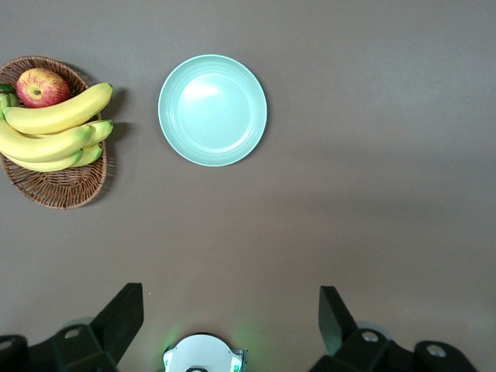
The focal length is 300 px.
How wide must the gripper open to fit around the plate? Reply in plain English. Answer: Maybe 0.198 meters.
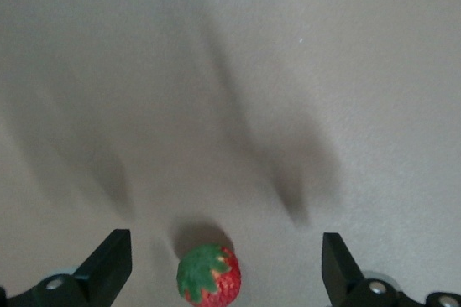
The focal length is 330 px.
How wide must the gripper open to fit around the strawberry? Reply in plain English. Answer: Maybe 0.030 meters.
